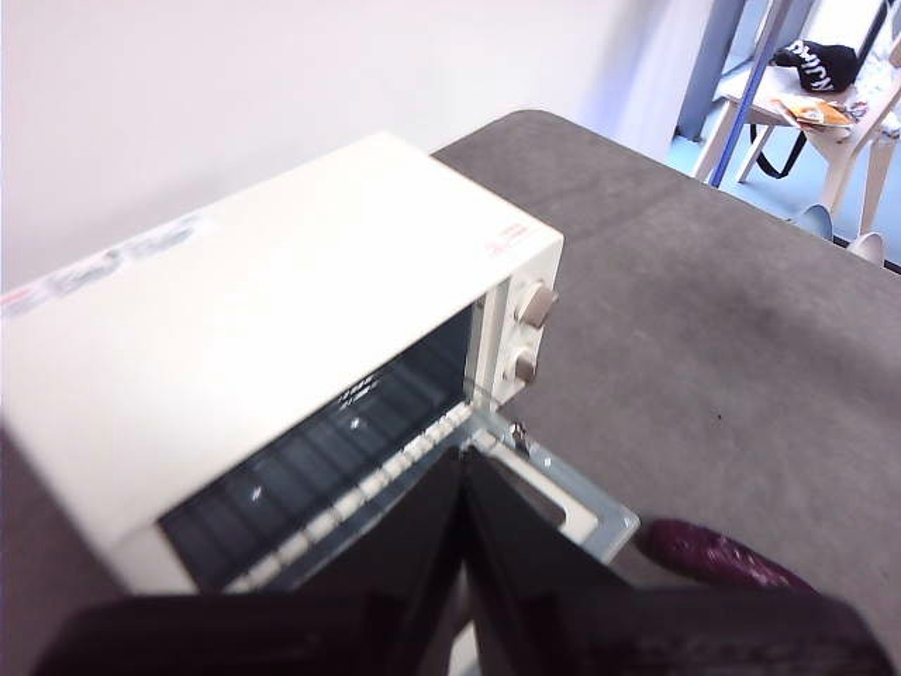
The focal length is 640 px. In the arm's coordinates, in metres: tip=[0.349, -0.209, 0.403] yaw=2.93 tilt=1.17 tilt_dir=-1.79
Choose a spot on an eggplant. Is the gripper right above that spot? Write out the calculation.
Eggplant: pixel (698, 552)
Going straight down, the gripper lands: below the picture
Gap right in the picture ≈ 0.194 m
Gap up in the picture ≈ 0.180 m
Picture right, in the arm's axes = (cos(yaw), sin(yaw)) = (cos(2.93), sin(2.93)) = (-0.978, 0.210)
Picture up, in the arm's axes = (-sin(yaw), cos(yaw)) = (-0.210, -0.978)
Move = gap right × picture right + gap up × picture up = 0.194 × (-0.978, 0.210) + 0.180 × (-0.210, -0.978) = (-0.228, -0.135) m
New position = tip + move = (0.349, -0.209) + (-0.228, -0.135) = (0.121, -0.344) m
Length of the move = √((-0.228)² + (-0.135)²) = 0.265 m
Lined up (within 0.02 m)? 0.265 ≥ 0.02, so no
